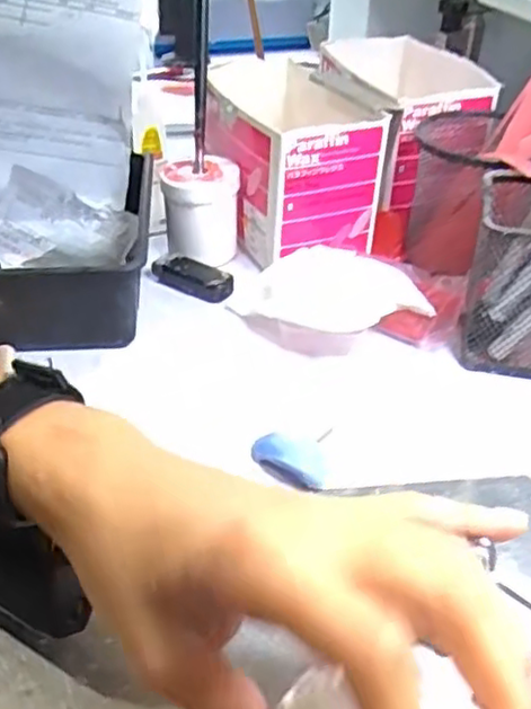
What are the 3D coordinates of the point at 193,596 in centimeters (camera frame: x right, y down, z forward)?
(-2.1, 7.0, 21.0)

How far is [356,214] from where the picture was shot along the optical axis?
0.533 m

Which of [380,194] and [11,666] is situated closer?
[11,666]

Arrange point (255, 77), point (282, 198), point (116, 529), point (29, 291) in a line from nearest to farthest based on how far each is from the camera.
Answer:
point (116, 529) → point (29, 291) → point (282, 198) → point (255, 77)

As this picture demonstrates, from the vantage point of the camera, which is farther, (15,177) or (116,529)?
(15,177)

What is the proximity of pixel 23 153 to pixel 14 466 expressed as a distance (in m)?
0.374

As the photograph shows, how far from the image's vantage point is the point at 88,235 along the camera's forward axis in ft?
1.793

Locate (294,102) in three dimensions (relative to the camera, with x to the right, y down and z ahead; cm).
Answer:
(2.1, -19.4, 58.4)

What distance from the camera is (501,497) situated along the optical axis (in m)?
0.380

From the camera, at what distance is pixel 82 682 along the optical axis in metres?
0.287

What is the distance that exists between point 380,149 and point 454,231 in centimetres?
7.9

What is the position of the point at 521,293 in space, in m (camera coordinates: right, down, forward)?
(0.145, -0.034, 0.441)

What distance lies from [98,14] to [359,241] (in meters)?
0.240

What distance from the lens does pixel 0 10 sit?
1.669ft

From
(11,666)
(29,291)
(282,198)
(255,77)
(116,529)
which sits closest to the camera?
(116,529)

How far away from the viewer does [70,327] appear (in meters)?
0.458

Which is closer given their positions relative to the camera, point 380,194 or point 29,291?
point 29,291

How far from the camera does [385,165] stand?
527mm

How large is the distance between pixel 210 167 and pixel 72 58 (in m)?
0.121

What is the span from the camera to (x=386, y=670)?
0.173 m

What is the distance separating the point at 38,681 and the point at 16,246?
34.9 centimetres

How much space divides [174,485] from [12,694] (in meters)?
0.129

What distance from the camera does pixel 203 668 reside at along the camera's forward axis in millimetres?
218
